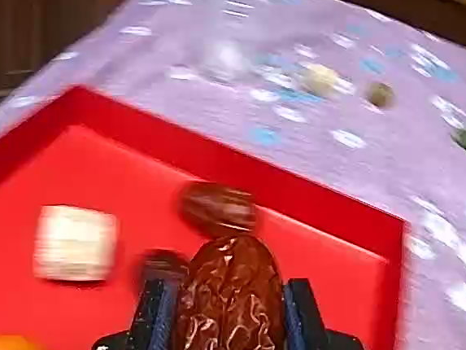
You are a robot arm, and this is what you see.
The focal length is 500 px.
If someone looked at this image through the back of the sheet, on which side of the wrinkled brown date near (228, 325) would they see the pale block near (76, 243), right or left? Right
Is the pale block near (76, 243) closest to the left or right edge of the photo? Left
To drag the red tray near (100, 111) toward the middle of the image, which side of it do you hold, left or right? Right
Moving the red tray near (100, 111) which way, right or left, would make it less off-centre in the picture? Right
